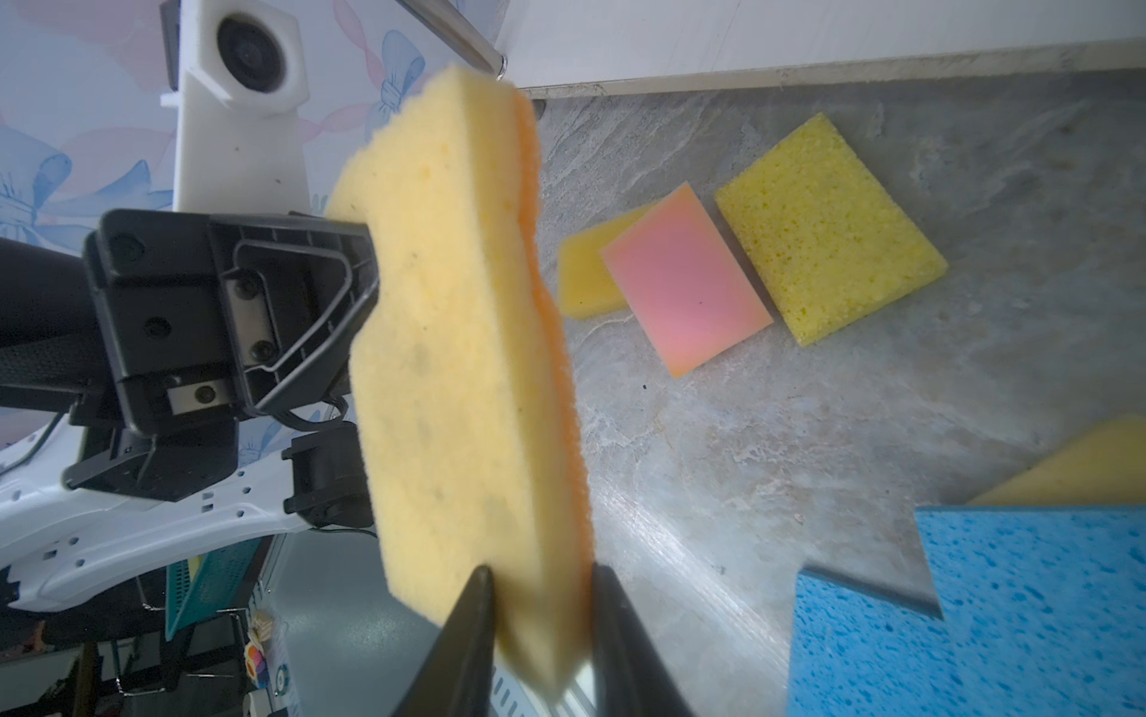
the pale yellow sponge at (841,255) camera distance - 23.9 cm.
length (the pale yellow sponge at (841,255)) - 12.0 cm.
